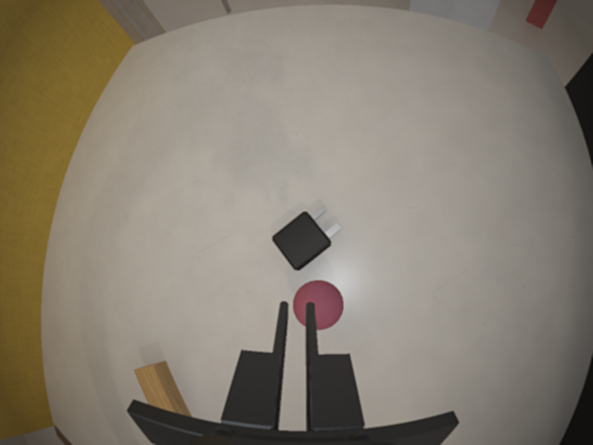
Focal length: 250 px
(1) Estimate the camera's range to the point at 231,201. Answer in mm.
Solution: 258
(2) How much more distant than the ball at 322,300 is the point at 374,197 (mm)?
Solution: 52
(3) Judging from the image, how far is the plug at 304,238 from the block at 161,387 (mm)?
Solution: 229
(4) Which is the closer of the two, the point at 398,86 or the block at 161,387?
Solution: block at 161,387
